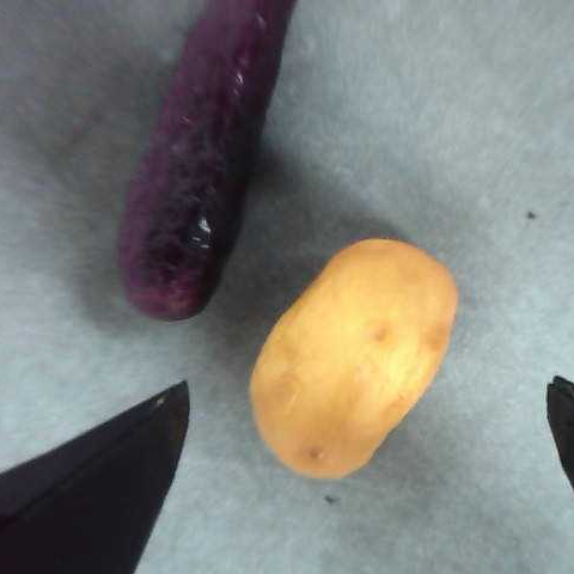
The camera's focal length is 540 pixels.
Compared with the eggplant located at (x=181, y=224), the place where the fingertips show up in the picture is lower.
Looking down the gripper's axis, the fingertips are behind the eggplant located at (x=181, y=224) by 8.5 centimeters.
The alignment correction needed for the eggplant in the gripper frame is 7.0 centimeters to the left and 2.3 centimeters up.
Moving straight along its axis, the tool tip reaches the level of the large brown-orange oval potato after 4.7 centimeters.
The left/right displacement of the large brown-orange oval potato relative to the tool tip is 0.6 centimeters to the left.
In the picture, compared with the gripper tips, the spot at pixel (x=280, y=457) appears lower.
